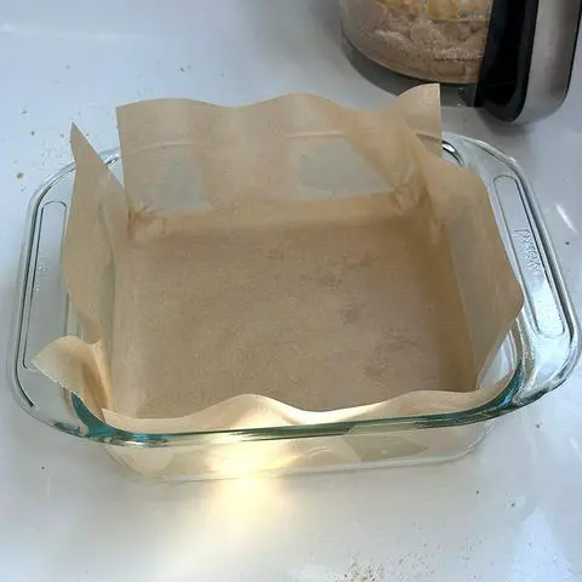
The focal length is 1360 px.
Check whether the width of the creased parchment paper @ (279, 268) is under 4.7 inches.
no
